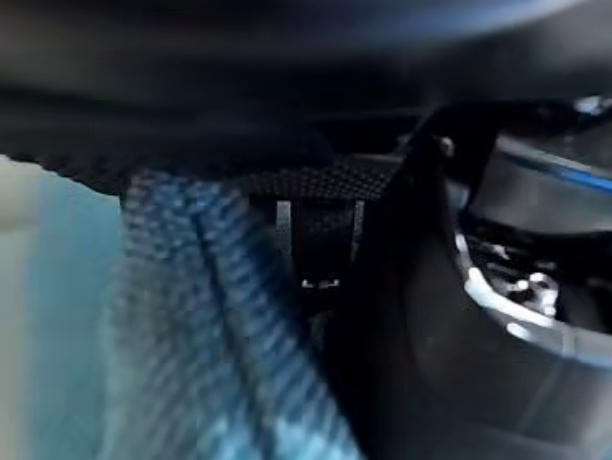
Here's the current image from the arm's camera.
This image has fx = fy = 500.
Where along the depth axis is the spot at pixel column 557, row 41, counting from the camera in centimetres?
5.3 cm.
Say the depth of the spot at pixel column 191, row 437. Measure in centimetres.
7.1 cm.
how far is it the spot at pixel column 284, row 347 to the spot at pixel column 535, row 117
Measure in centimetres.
4.7 cm.
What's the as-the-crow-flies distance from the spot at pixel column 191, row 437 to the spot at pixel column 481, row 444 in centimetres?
4.1 cm.
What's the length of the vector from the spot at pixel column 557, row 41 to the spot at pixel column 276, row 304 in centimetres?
5.2 cm.
